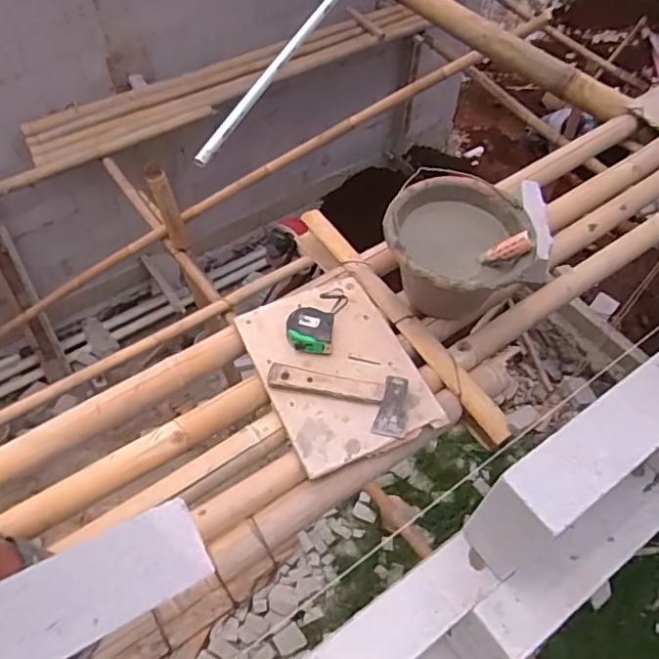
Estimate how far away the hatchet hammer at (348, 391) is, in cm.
93.6
